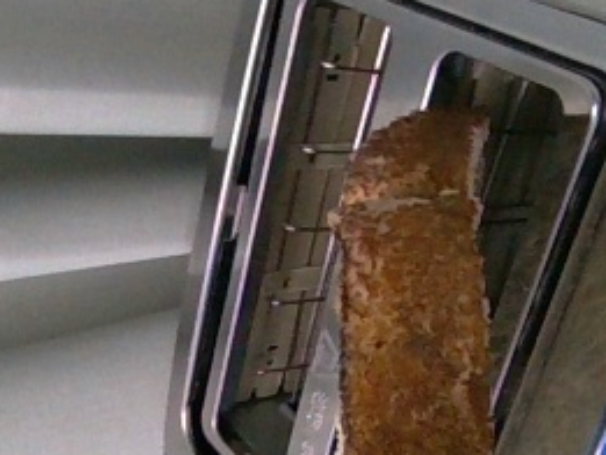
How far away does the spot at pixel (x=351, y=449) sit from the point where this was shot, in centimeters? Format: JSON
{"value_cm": 8.5}
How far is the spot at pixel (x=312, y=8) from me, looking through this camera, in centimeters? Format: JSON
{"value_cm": 24.8}
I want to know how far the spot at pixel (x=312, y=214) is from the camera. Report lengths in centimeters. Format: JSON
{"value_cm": 26.7}
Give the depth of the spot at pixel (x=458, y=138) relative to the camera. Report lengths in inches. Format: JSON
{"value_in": 4.0}
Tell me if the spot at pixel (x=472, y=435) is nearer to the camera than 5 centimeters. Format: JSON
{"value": false}
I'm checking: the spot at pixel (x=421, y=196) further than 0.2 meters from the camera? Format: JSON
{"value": false}
